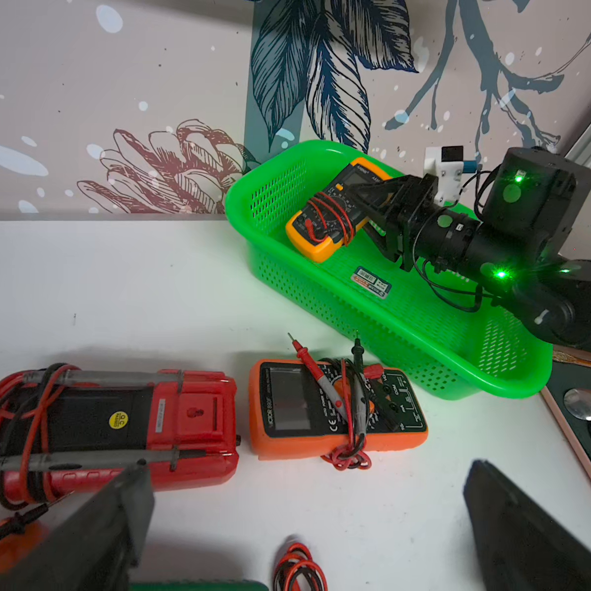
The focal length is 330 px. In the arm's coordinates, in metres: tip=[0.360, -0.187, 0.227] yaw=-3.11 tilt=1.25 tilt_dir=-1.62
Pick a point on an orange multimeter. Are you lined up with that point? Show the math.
Orange multimeter: pixel (337, 409)
Going straight down, the gripper lands at: (242, 573)
Gap right in the picture: about 0.064 m
Gap up in the picture: about 0.102 m
Picture right, in the arm's axes = (cos(yaw), sin(yaw)) = (cos(-3.11), sin(-3.11)) = (-1.000, -0.032)
Picture up, in the arm's axes = (-sin(yaw), cos(yaw)) = (0.032, -1.000)
Move = gap right * picture right + gap up * picture up = 0.064 * (-1.000, -0.032) + 0.102 * (0.032, -1.000) = (-0.061, -0.104) m
Target = tip + move = (0.360, -0.187) + (-0.061, -0.104) = (0.299, -0.291) m
Distance to move = sqrt((-0.061)^2 + (-0.104)^2) = 0.121 m
Lined up (within 0.02 m)? 0.121 >= 0.02, so no
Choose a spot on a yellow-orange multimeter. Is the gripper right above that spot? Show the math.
Yellow-orange multimeter: pixel (324, 225)
Going straight down, the gripper lands at: (242, 573)
Gap right in the picture: about 0.049 m
Gap up in the picture: about 0.298 m
Picture right, in the arm's axes = (cos(yaw), sin(yaw)) = (cos(-3.11), sin(-3.11)) = (-1.000, -0.032)
Picture up, in the arm's axes = (-sin(yaw), cos(yaw)) = (0.032, -1.000)
Move = gap right * picture right + gap up * picture up = 0.049 * (-1.000, -0.032) + 0.298 * (0.032, -1.000) = (-0.039, -0.300) m
Target = tip + move = (0.360, -0.187) + (-0.039, -0.300) = (0.321, -0.487) m
Distance to move = sqrt((-0.039)^2 + (-0.300)^2) = 0.303 m
Lined up (within 0.02 m)? 0.303 >= 0.02, so no
